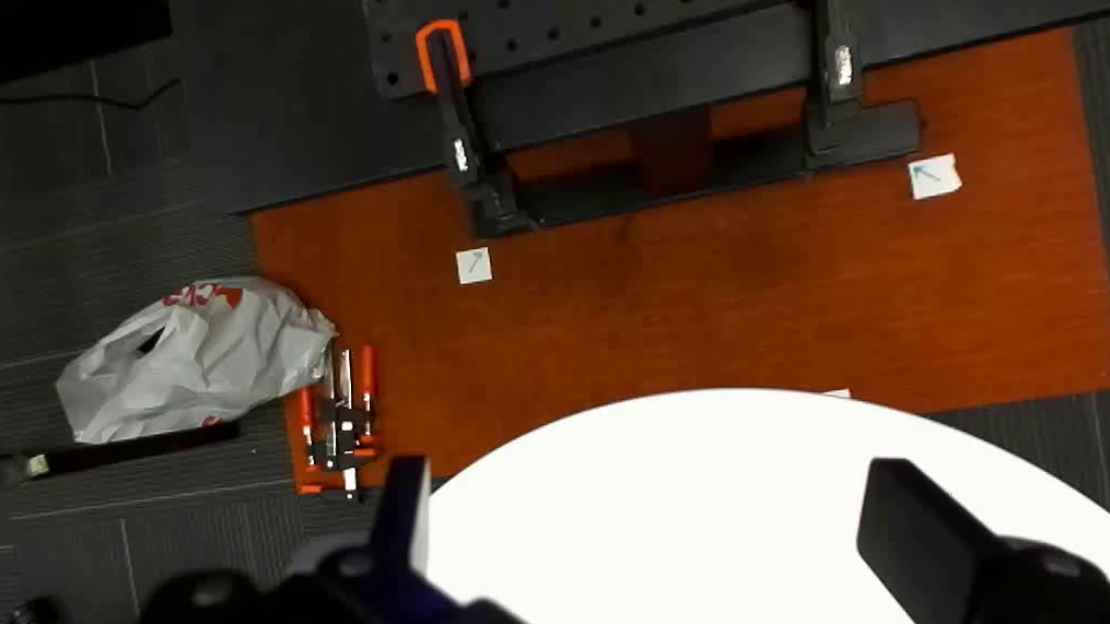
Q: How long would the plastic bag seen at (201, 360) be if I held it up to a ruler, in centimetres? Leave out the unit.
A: 39.8
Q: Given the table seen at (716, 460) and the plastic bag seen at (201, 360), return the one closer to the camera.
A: table
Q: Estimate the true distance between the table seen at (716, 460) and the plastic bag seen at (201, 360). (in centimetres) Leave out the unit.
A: 87.7
